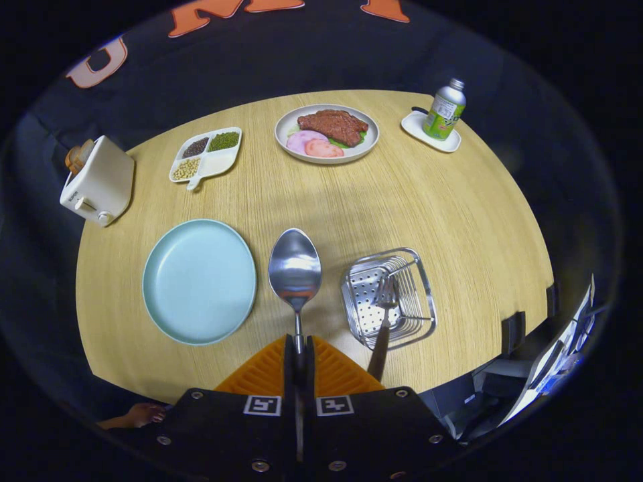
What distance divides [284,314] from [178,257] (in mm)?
201

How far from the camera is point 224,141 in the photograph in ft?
1.315

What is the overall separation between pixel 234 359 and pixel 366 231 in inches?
11.48

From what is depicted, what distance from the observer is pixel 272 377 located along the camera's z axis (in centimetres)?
8.3

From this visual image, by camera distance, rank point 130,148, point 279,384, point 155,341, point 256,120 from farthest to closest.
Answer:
point 130,148 > point 256,120 > point 155,341 > point 279,384

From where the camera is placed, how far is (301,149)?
36.9 centimetres

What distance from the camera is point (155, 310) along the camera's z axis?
25.2cm

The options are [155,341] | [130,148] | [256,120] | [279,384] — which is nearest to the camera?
[279,384]

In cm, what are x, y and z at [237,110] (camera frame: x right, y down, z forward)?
(-22.5, -43.2, 48.5)

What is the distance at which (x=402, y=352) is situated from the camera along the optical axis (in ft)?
0.828

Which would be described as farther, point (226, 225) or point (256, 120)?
point (256, 120)

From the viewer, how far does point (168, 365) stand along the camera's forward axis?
0.244 m

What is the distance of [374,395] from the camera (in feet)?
0.204

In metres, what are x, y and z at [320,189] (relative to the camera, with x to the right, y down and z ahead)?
(-0.001, -0.097, 0.350)

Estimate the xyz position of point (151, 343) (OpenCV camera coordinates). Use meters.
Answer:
(-0.289, 0.203, 0.253)

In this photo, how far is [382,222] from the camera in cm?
32.3

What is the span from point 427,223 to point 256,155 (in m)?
0.344

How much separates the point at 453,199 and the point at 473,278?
0.159m

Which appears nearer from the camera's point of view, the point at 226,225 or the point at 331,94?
the point at 226,225

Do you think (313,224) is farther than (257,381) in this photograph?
Yes

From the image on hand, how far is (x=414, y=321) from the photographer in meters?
0.266

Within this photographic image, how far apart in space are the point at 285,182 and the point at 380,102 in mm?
391

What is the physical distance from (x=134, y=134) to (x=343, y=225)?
819 millimetres
